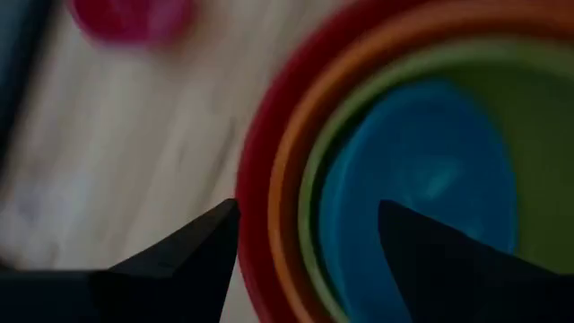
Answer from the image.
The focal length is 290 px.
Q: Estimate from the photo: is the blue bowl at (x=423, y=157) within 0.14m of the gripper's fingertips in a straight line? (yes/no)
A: Yes
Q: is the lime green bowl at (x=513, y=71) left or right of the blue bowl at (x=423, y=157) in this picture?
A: Right
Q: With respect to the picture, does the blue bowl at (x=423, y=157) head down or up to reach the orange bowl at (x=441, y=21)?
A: Up
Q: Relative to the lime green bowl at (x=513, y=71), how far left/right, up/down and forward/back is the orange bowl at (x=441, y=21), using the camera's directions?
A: Left 0.042m; up 0.024m; back 0.005m
